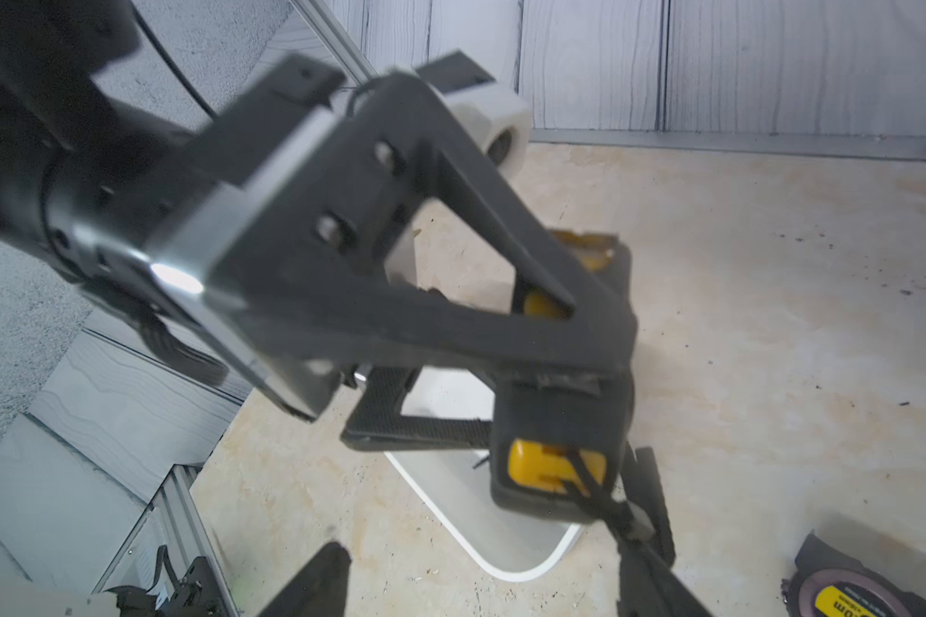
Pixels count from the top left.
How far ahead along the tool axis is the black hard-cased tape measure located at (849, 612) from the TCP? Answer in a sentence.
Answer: Along the tool axis, the black hard-cased tape measure located at (849, 612) sits beyond the tool tip by 6.6 centimetres.
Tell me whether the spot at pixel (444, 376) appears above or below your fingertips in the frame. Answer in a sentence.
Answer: The spot at pixel (444, 376) appears above the fingertips in the frame.
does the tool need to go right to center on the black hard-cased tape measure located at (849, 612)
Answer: yes
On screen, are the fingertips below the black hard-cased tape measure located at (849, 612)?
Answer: No.
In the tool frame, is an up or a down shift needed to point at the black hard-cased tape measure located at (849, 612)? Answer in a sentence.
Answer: To aim directly at the black hard-cased tape measure located at (849, 612), the end effector must shift, in its own frame, down.
